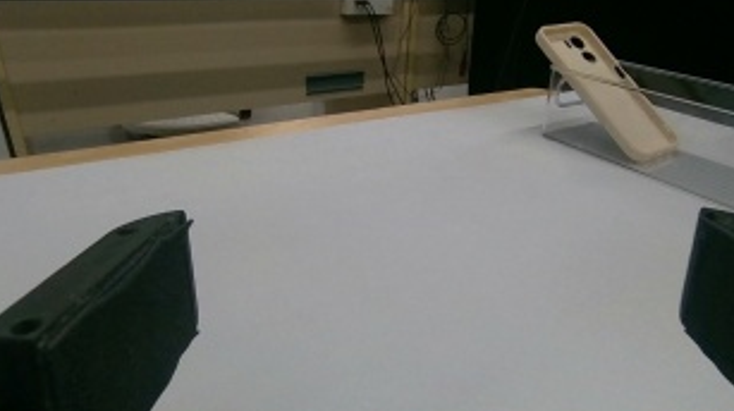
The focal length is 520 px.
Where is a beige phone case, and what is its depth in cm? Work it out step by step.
Pixel: (606, 91)
Edges: (551, 25), (659, 156)
Span in pixels = √((659 − 551)² + (156 − 25)²) = 170 px
Actual span ≈ 17.4 cm
Distance from the camera = focal length × actual span ÷ span in pixels = 520 × 17.4 ÷ 170 = 53.2 cm
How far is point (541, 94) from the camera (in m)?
0.766
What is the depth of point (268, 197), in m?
0.383
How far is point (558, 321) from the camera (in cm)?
26.7
